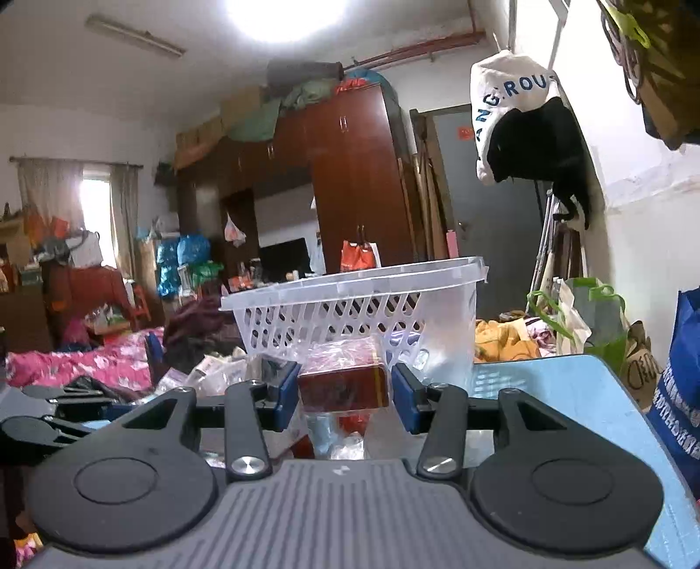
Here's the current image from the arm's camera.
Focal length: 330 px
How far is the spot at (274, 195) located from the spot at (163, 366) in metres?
~2.77 m
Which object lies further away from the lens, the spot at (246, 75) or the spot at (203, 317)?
the spot at (246, 75)
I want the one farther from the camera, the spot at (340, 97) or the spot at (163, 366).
the spot at (340, 97)
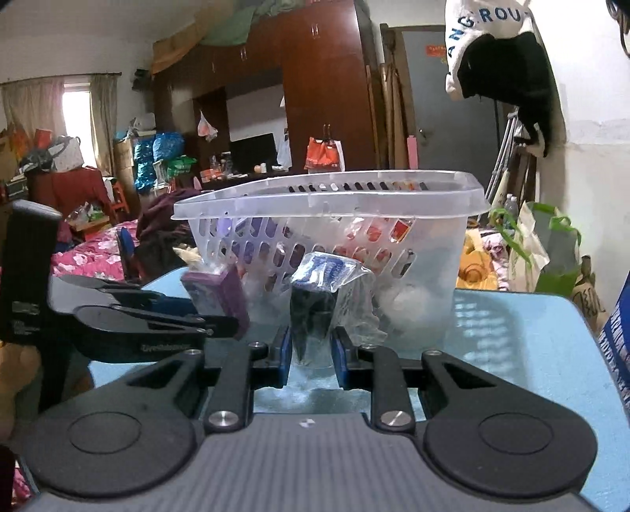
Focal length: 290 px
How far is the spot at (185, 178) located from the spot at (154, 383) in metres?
~3.35 m
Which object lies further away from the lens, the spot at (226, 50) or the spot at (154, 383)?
the spot at (226, 50)
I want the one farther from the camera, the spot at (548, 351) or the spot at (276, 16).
the spot at (276, 16)
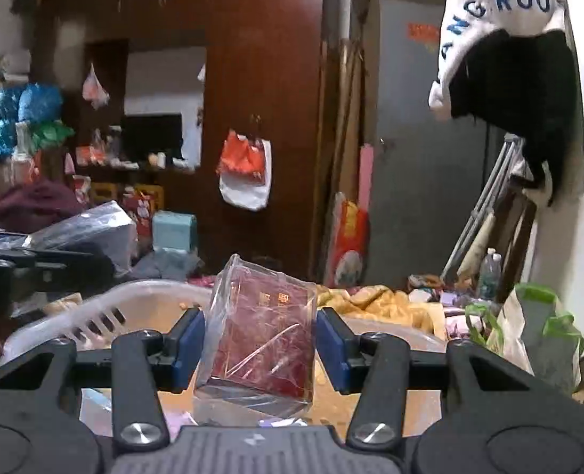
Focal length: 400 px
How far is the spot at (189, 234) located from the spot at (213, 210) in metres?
~0.23 m
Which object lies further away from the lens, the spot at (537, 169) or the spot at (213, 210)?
the spot at (213, 210)
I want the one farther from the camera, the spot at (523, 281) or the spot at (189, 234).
the spot at (189, 234)
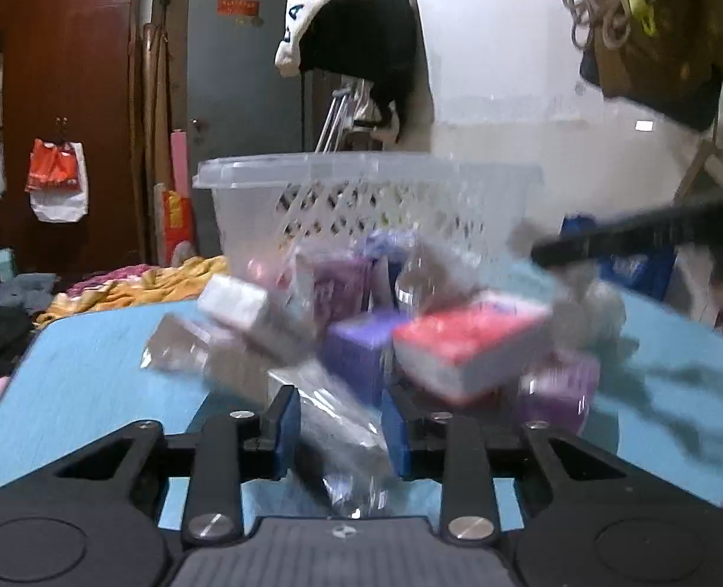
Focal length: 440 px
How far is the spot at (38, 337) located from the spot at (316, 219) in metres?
~0.27 m
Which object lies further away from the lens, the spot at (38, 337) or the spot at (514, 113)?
the spot at (514, 113)
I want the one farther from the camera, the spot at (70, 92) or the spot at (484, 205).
the spot at (70, 92)
